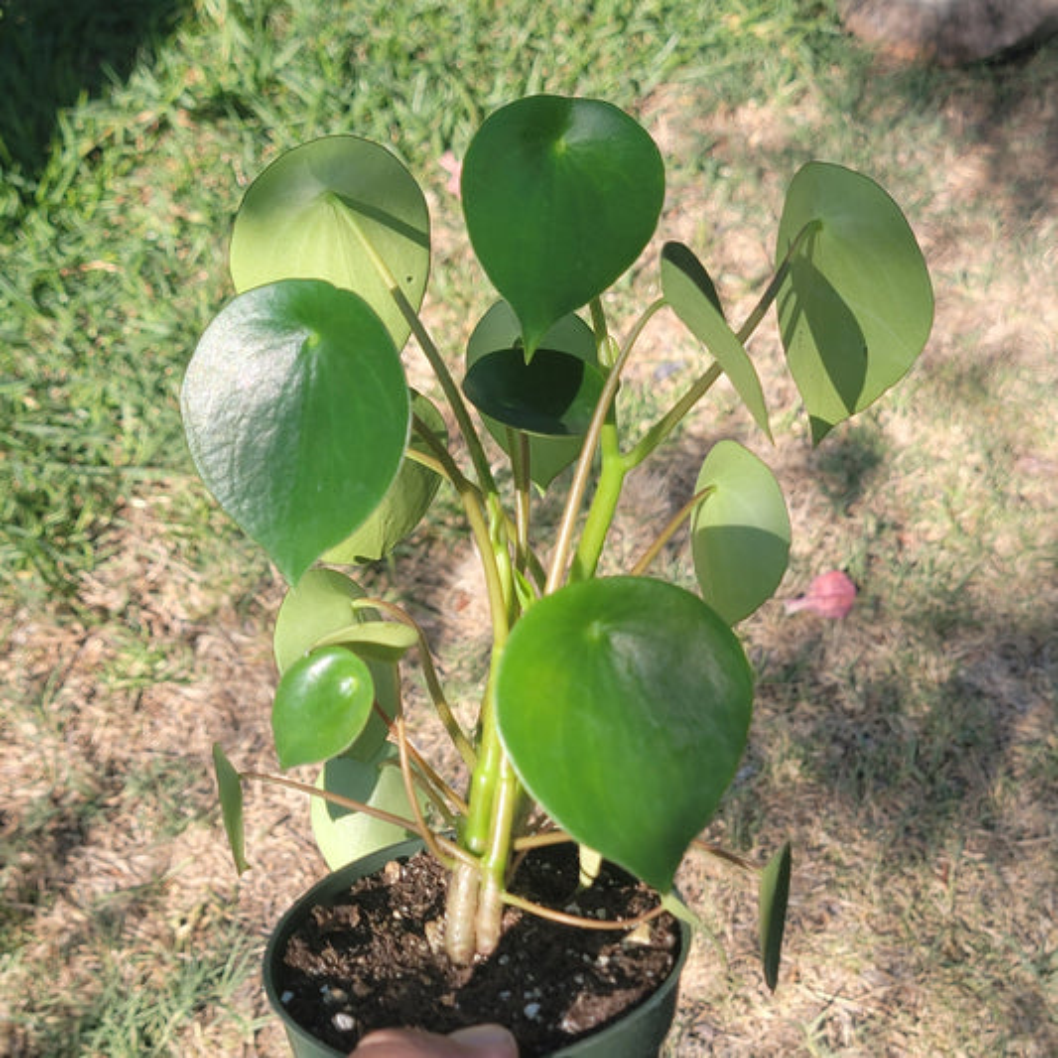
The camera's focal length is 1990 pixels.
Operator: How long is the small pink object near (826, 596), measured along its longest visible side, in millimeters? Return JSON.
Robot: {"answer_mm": 32}
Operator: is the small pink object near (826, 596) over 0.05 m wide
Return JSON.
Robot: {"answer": false}
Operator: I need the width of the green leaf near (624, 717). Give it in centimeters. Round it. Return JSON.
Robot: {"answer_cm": 6}
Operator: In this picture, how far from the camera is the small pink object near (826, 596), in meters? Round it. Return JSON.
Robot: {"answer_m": 0.90}
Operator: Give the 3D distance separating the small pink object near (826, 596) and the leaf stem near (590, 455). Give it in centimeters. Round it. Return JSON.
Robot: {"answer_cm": 43}
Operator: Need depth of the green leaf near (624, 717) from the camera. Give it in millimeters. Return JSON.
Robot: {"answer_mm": 438}
